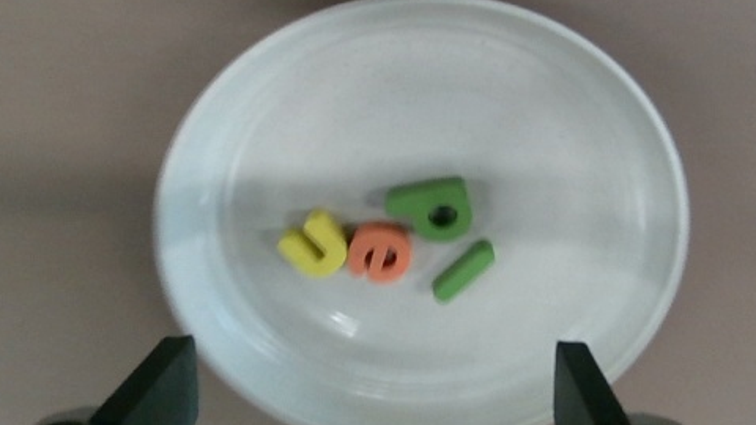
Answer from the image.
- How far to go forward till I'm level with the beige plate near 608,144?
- 7.6 centimeters along the approach axis.
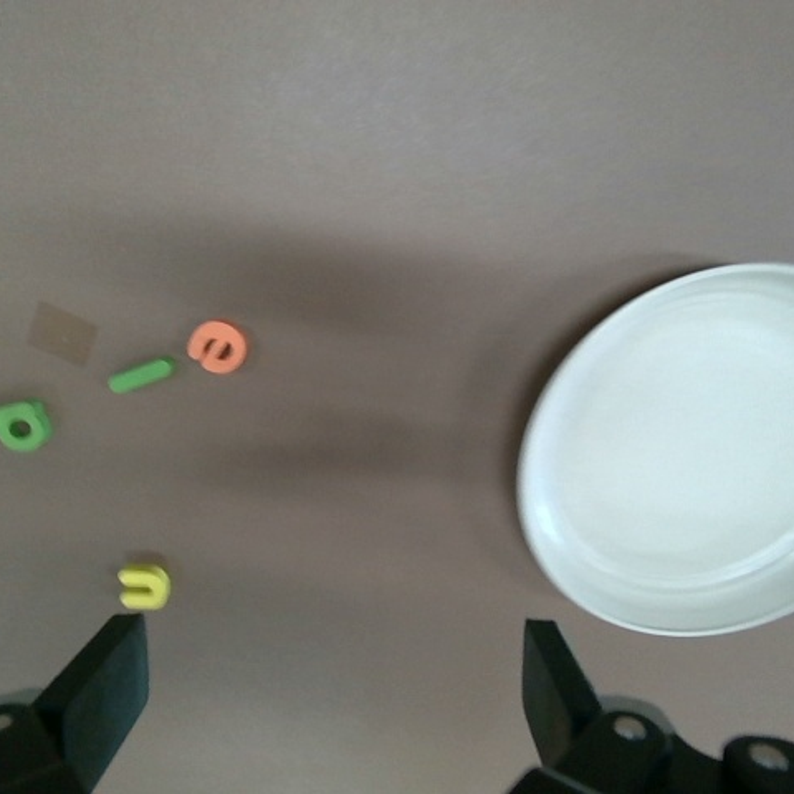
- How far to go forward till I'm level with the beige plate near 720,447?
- 16.6 centimeters along the approach axis.
